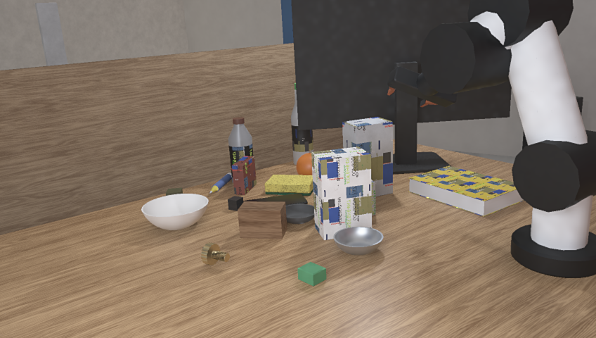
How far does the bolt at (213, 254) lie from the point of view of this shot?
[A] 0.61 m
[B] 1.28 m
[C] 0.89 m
[C] 0.89 m

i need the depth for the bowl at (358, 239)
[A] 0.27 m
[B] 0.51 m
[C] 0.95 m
[C] 0.95 m

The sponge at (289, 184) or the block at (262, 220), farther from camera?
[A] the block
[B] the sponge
[B] the sponge

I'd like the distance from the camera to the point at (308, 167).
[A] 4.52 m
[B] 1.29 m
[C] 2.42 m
[B] 1.29 m

